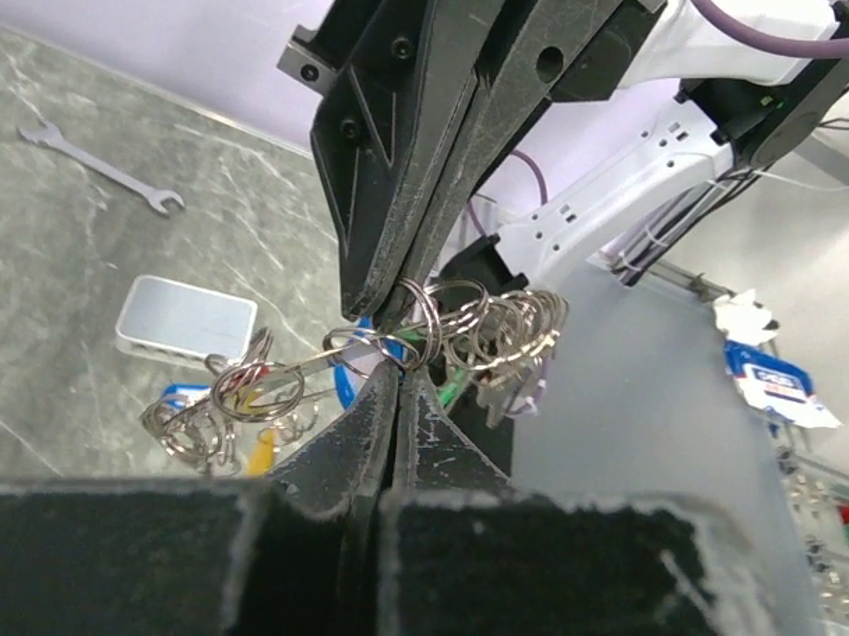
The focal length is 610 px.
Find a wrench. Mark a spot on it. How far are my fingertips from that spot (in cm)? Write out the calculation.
Where the fingertips would meet: at (405, 376), depth ≈ 14.9 cm
Wrench: at (46, 137), depth ≈ 59.5 cm
Forward = object depth - fingertip depth = 59.5 - 14.9 = 44.6 cm
Right of the fingertips ≈ -37.6 cm
Down from the fingertips ≈ -18.5 cm
Straight-line distance = √(forward² + right² + down²) = √(44.6² + (-37.6)² + (-18.5)²) = 61.2 cm
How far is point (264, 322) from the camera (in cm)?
56.8
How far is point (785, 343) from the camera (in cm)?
114.9
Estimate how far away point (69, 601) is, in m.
0.030
